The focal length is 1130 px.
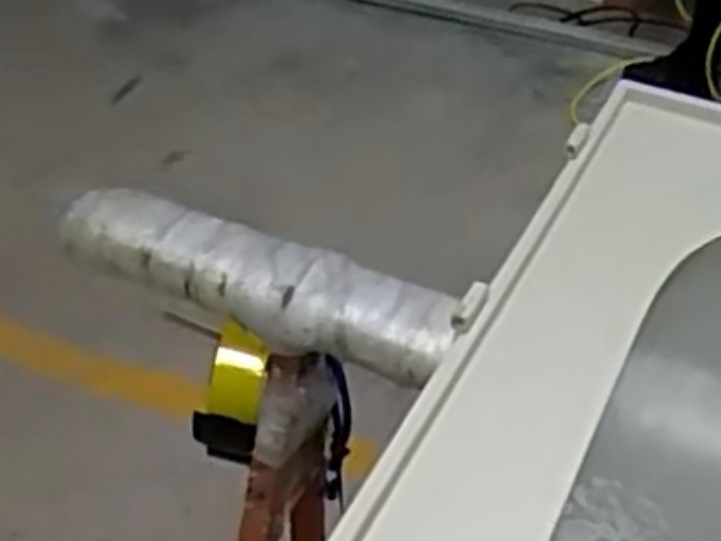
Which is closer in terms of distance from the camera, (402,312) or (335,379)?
(402,312)

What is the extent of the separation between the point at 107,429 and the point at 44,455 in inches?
5.07

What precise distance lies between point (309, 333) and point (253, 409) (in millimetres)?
135

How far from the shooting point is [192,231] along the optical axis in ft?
3.257

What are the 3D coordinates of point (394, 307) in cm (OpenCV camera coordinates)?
(2.8, 3.1, 93.0)

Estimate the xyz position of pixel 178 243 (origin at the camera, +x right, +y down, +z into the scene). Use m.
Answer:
(-0.156, -0.023, 0.971)

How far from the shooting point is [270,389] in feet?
3.302

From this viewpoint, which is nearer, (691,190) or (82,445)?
(691,190)

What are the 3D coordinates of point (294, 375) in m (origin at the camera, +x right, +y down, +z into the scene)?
(-0.059, 0.094, 1.007)

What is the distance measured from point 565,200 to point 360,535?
458 millimetres

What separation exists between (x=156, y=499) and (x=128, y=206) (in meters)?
1.059

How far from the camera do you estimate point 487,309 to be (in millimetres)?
872

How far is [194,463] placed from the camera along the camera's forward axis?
1.953 metres

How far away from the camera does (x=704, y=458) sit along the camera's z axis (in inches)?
31.96

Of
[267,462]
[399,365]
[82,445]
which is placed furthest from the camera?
[82,445]

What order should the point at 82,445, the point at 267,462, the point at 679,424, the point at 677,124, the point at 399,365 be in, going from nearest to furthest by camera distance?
the point at 679,424 → the point at 399,365 → the point at 267,462 → the point at 677,124 → the point at 82,445

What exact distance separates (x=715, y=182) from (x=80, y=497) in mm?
1325

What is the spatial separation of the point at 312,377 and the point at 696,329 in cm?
34.7

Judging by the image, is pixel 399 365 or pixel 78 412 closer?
pixel 399 365

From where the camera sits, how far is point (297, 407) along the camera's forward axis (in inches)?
39.88

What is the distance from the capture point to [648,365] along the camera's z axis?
856mm

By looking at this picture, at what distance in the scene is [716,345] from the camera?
3.367 feet

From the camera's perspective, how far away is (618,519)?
0.819 meters
